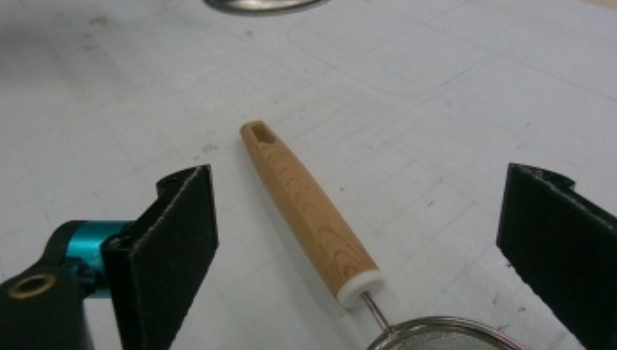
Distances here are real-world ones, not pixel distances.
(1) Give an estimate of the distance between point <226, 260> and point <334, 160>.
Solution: About 0.079 metres
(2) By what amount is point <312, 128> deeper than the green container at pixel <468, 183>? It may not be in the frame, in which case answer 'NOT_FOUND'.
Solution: NOT_FOUND
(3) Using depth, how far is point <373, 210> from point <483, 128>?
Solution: About 0.090 metres
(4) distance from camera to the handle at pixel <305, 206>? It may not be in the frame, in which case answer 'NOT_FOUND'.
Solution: About 0.165 metres
